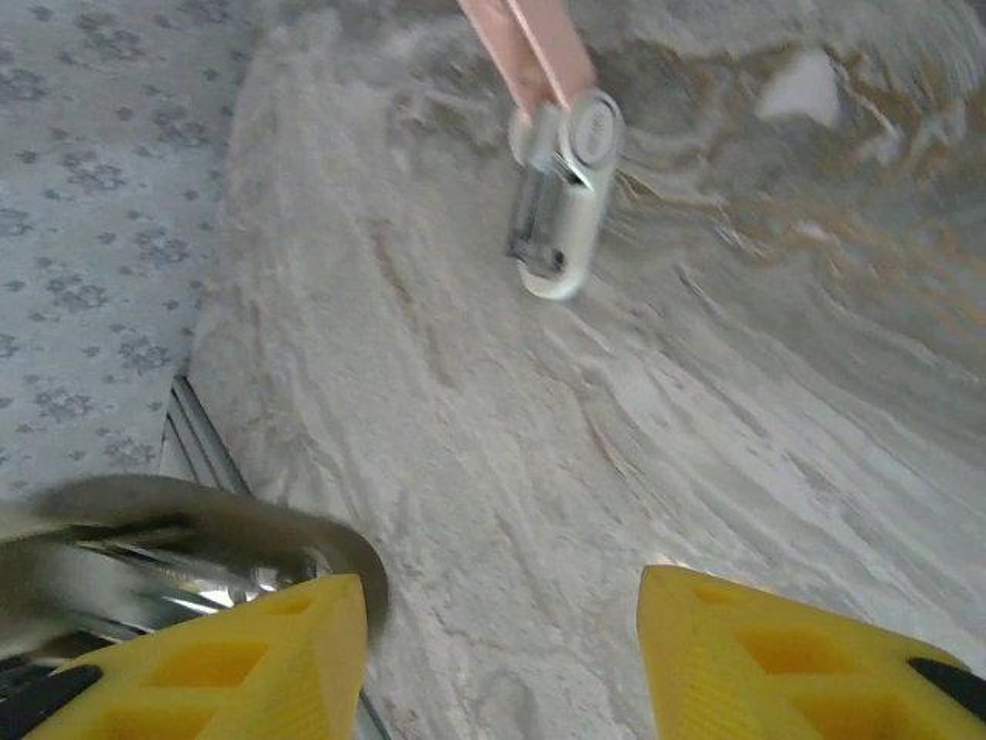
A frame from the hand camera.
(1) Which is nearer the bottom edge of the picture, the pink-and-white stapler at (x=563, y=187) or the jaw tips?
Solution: The jaw tips
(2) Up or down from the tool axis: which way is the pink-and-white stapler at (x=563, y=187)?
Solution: Up
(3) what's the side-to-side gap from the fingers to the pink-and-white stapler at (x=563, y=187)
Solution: Right by 2.2cm
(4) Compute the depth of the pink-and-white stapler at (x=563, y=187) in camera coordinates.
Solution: 20.0cm
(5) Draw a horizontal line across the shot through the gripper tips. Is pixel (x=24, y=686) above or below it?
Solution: Below
